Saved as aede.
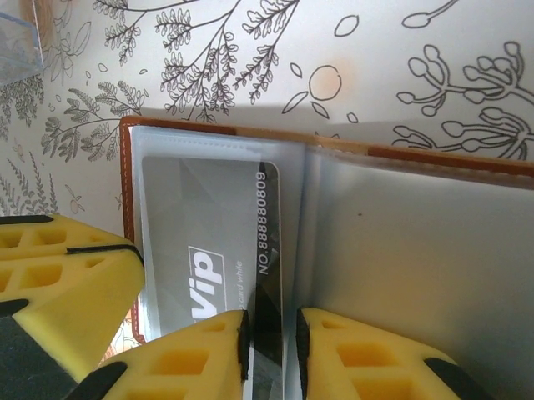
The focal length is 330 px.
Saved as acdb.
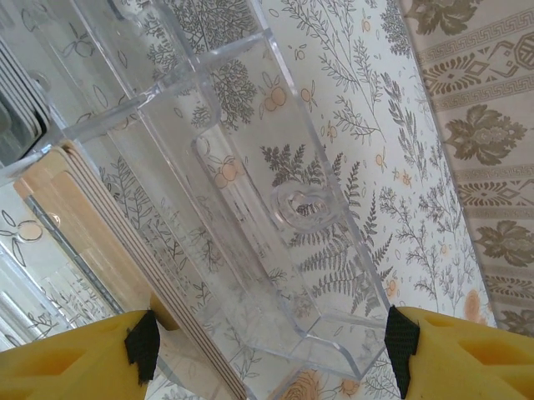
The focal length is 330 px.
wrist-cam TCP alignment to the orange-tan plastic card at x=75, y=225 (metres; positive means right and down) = [-0.052, -0.030]
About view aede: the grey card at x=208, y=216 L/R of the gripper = left
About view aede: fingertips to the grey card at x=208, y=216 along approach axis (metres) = 0.017
